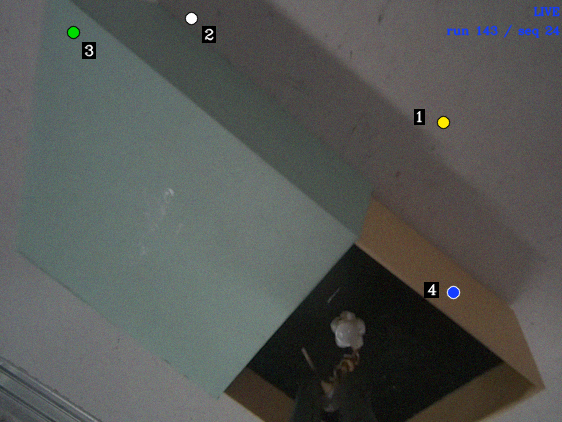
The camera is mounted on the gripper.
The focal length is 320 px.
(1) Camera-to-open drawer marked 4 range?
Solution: The range from the camera to the open drawer marked 4 is 10 centimetres.
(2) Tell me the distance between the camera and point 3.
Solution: The camera is separated from point 3 by 8 centimetres.
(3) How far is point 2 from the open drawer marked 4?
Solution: Point 2 and the open drawer marked 4 are 12 centimetres apart.
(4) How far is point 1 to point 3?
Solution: The 3D distance between point 1 and point 3 comes to 10 centimetres.
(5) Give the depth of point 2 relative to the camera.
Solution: As far as I can tell, point 2 is 10 centimetres from the camera.
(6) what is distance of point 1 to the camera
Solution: In camera coordinates, point 1 has a depth of 9 centimetres.
